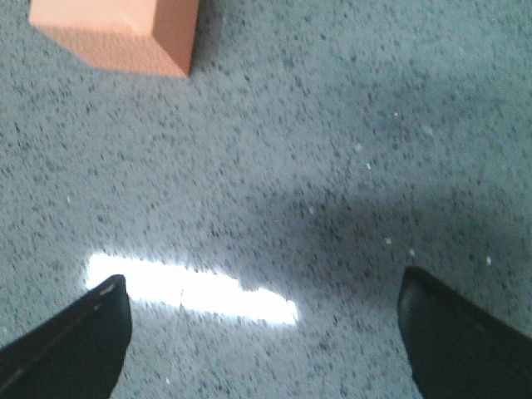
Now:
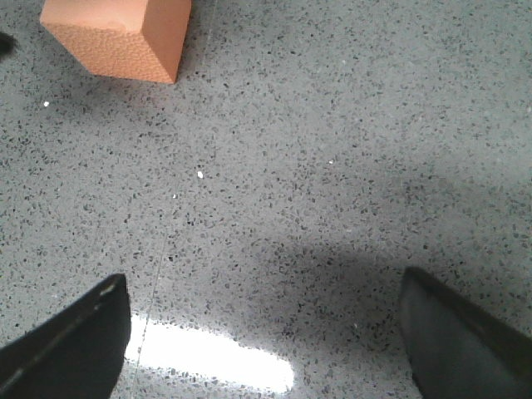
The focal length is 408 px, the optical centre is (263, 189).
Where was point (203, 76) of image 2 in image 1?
[220, 68]
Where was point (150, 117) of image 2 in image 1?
[163, 117]
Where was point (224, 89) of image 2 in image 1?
[246, 83]
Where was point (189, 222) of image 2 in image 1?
[214, 236]
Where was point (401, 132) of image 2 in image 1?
[448, 133]
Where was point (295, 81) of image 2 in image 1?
[326, 72]
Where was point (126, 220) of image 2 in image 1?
[146, 235]
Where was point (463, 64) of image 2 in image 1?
[520, 51]
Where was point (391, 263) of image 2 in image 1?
hidden
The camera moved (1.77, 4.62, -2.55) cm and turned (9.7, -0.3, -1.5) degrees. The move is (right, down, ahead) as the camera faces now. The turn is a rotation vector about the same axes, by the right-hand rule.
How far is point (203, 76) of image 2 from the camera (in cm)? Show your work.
In image 1: (220, 68)
Lens distortion: small
Corrected for the turn = (220, 68) rotated by (-9.7, 0.3, 1.5) degrees = (226, 139)
Parallax in y = 139 − 76 = 63 px
Pixels from centre = 139 − 189 = -50 px
Depth = (focal length × move down − pixels from centre × move ahead) ÷ parallax = (408 × 4.62 − (-50) × (-2.55)) ÷ 63 = (1884.96 − 127.5) ÷ 63 = 1757.46 ÷ 63 = 27.9 cm
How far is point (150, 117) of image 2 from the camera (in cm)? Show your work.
In image 1: (163, 117)
Lens distortion: small
Corrected for the turn = (163, 117) rotated by (-9.7, 0.3, 1.5) degrees = (168, 184)
Parallax in y = 184 − 117 = 67 px
Pixels from centre = 184 − 189 = -5 px
Depth = (focal length × move down − pixels from centre × move ahead) ÷ parallax = (408 × 4.62 − (-5) × (-2.55)) ÷ 67 = (1884.96 − 12.75) ÷ 67 = 1872.21 ÷ 67 = 27.9 cm
